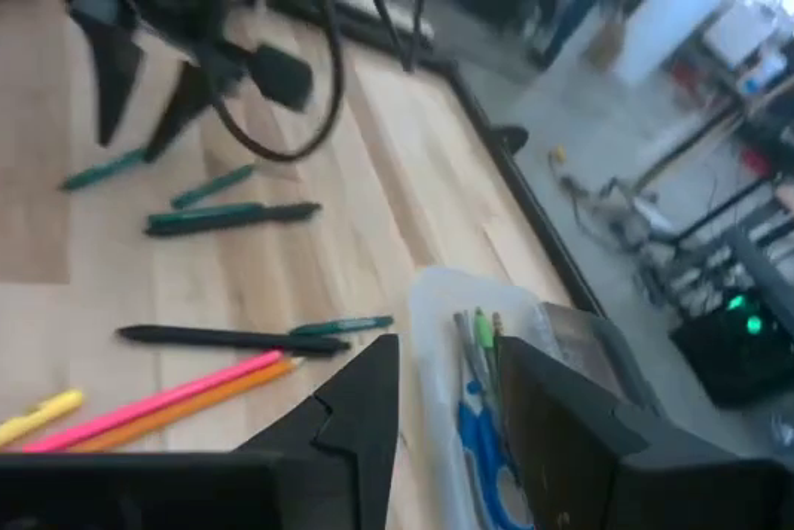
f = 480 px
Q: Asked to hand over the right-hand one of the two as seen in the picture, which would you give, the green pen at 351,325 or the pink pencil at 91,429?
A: The green pen.
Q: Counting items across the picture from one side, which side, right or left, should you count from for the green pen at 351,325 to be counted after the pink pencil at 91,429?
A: Left.
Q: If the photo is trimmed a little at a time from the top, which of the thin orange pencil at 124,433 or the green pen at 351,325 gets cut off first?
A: The green pen.
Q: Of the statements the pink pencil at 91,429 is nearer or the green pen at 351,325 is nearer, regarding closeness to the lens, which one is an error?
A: The green pen is nearer.
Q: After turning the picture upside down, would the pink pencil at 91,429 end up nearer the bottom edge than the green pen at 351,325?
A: No.
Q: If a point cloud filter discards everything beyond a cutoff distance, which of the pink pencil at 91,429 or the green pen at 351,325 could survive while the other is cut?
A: The pink pencil.
